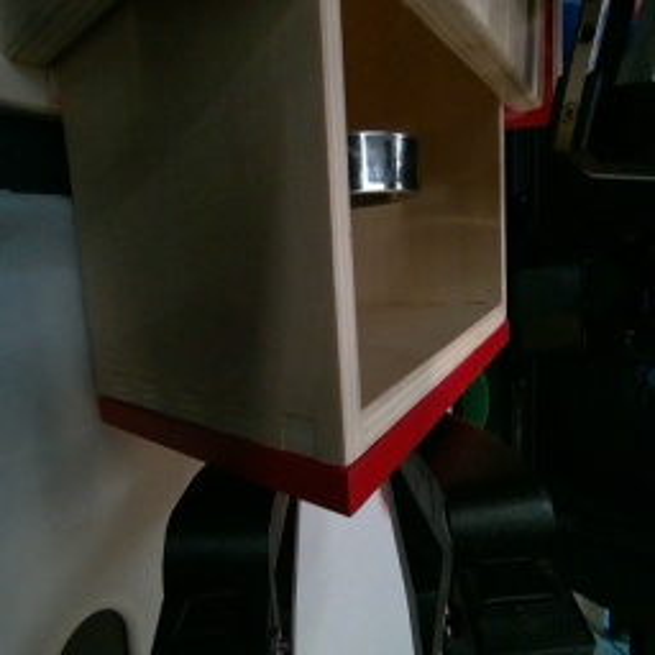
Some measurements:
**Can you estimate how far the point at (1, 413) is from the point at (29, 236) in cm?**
3

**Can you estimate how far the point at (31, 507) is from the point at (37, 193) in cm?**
6

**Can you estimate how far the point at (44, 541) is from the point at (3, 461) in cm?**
2

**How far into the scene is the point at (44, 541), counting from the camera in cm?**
11

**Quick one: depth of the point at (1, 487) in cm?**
10

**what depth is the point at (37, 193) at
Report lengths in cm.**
10

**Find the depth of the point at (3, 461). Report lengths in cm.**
10

